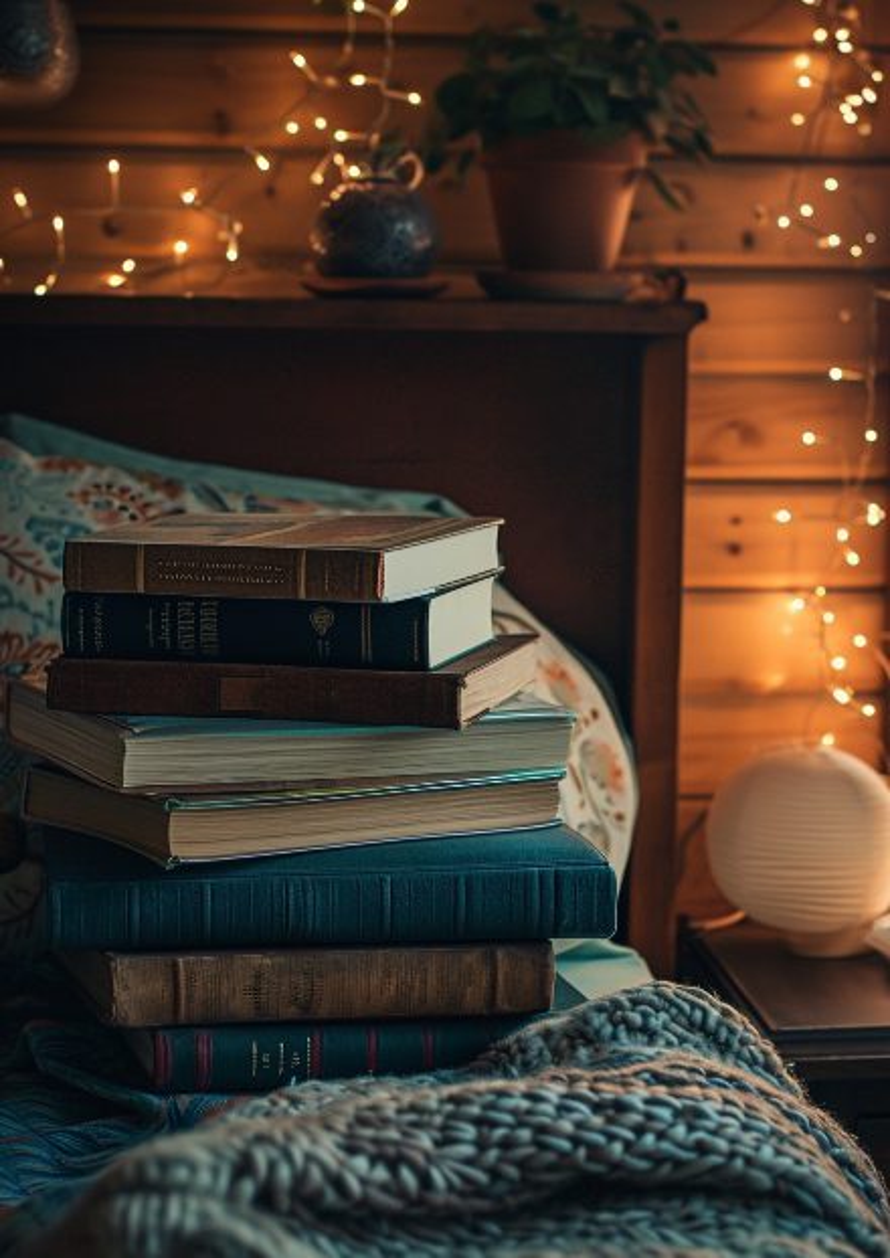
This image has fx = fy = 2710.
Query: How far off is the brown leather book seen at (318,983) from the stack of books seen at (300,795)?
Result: 0.08 m
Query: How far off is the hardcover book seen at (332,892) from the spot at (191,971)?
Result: 0.07 m
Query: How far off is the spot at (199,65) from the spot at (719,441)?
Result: 0.42 m
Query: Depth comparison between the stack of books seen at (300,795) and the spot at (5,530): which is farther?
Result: the spot at (5,530)
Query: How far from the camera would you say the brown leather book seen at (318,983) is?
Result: 1.21 m
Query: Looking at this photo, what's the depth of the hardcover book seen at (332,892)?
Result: 1.21 m
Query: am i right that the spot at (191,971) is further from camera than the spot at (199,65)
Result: no
